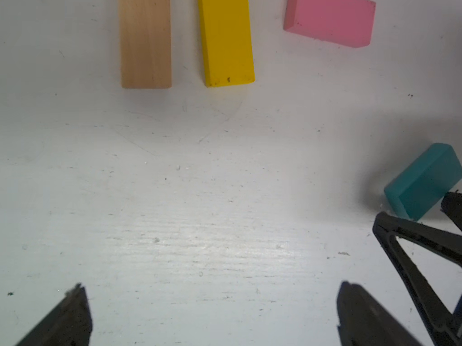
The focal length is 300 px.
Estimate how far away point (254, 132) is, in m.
0.207
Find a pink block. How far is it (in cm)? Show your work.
Location: (328, 14)
Opposite edges: (287, 4), (373, 25)
Apparent size = √((373 − 287)² + (25 − 4)²) = 89 px
Physical size ≈ 6.0 cm
Depth = focal length × physical size / apparent size = 300 × 6.0 / 89 = 20.2 cm
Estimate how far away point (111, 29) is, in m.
0.181
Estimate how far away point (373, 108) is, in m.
0.228
